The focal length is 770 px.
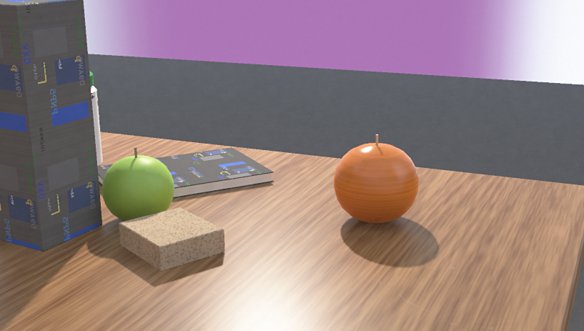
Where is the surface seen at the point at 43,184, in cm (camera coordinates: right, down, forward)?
(-21.2, 1.6, 65.8)

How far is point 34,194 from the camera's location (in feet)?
2.147

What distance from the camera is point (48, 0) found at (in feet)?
2.141

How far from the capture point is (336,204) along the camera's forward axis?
780 mm

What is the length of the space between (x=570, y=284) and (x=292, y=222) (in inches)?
10.06

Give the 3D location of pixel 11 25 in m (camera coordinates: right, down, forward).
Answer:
(-0.224, -0.112, 0.616)

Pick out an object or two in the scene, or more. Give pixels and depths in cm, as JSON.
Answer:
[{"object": "box", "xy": [171, 238], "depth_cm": 63.8}]

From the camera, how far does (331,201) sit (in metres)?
0.788

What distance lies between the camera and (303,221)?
2.408ft

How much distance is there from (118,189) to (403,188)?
0.848ft

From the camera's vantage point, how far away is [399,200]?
695mm

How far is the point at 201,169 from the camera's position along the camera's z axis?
86.1cm

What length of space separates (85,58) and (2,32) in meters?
0.078

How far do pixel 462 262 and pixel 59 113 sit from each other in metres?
0.363

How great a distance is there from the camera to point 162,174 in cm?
71.8

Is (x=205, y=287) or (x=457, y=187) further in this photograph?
(x=457, y=187)

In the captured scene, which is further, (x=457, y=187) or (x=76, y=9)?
(x=457, y=187)

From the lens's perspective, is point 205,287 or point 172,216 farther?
point 172,216
